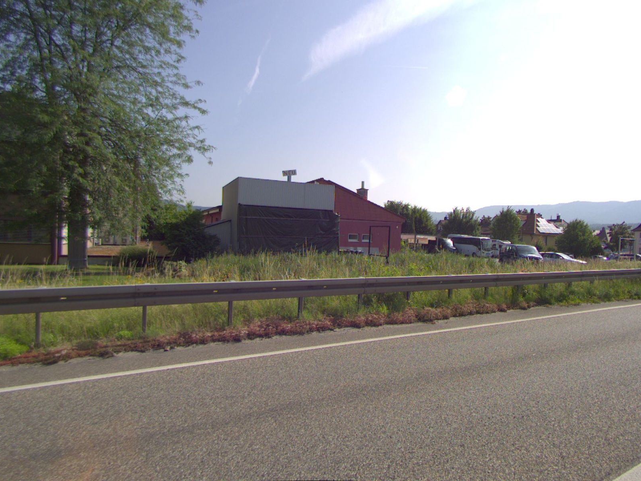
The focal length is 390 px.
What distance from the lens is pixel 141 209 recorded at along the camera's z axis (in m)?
19.4

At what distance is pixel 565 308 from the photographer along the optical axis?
954 centimetres

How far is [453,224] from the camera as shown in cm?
6766

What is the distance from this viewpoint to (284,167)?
23635mm

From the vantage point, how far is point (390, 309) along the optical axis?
8.14m

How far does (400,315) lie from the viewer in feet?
25.6

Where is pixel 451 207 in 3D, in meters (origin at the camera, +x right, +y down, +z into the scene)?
(22.85, -5.64, 69.18)

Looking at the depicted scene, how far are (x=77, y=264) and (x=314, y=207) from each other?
13074 millimetres

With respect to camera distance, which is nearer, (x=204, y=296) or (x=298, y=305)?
(x=204, y=296)

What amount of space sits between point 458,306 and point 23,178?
17793 millimetres

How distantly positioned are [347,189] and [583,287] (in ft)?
70.5

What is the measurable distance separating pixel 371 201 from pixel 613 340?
2682 centimetres

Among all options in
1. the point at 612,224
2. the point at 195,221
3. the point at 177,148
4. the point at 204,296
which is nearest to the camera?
the point at 204,296

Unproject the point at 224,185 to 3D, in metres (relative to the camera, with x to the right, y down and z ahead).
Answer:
(-6.46, -3.54, 26.47)

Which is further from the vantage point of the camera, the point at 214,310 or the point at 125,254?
the point at 125,254

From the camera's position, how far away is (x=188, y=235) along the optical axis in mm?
23146

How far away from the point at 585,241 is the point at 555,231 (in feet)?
21.0

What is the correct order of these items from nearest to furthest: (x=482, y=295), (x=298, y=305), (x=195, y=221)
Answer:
(x=298, y=305)
(x=482, y=295)
(x=195, y=221)

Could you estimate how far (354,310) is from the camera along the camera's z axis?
7.65 metres

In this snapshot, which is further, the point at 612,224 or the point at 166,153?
the point at 612,224

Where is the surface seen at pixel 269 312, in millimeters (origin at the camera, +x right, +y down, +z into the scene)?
(-953, 1287, 7286)

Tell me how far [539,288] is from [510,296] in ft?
4.91

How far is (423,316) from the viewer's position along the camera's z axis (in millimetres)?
8019
